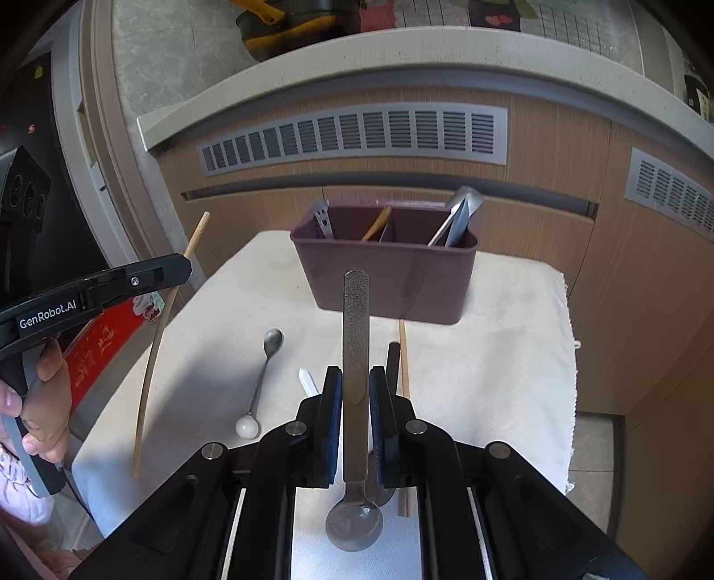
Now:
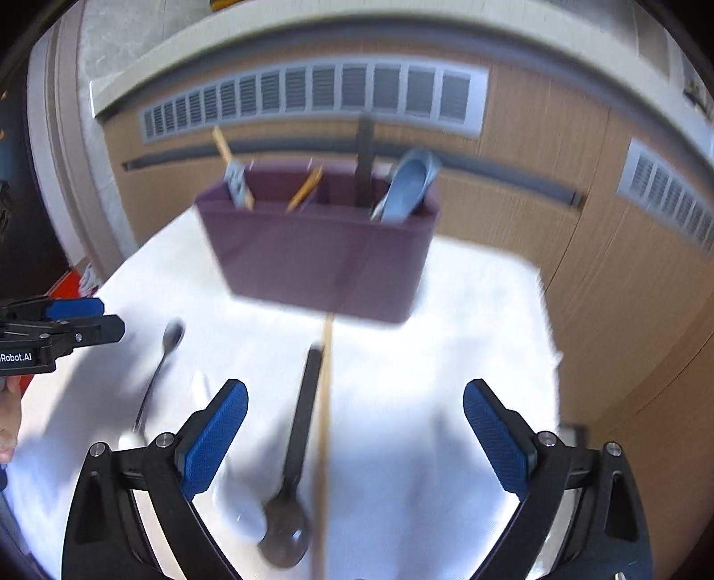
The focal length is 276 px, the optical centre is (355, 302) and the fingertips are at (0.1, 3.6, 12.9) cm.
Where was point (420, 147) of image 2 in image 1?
[460, 178]
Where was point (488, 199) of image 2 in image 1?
[517, 216]
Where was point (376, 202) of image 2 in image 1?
[433, 232]
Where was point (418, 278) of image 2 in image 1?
[466, 288]
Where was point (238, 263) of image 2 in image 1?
[320, 281]
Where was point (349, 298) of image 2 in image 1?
[413, 306]
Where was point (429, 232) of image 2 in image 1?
[473, 251]
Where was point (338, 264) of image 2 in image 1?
[408, 281]
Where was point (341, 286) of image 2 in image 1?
[407, 297]
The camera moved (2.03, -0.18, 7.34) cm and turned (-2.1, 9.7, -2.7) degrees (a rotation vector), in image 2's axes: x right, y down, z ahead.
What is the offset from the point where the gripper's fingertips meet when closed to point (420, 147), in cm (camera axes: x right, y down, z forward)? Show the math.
In image 1: (460, 178)
Lens distortion: too large to triangulate
Depth by eye ≈ 27.1 cm
Right of the camera ≈ 7.4 cm
Down from the camera ≈ -17.7 cm
Offset = (right, down, depth) − fingertips = (7.4, -17.7, 27.1) − (0.1, 3.6, 12.9) = (7.3, -21.3, 14.2) cm
Would the fingertips close on that exact spot? no
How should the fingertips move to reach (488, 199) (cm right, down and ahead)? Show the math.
In image 1: (517, 216)
Lens distortion: too large to triangulate
Depth by eye ≈ 28.1 cm
Right of the camera ≈ 15.7 cm
Down from the camera ≈ -12.2 cm
Offset = (right, down, depth) − fingertips = (15.7, -12.2, 28.1) − (0.1, 3.6, 12.9) = (15.6, -15.8, 15.2) cm
Would the fingertips close on that exact spot? no
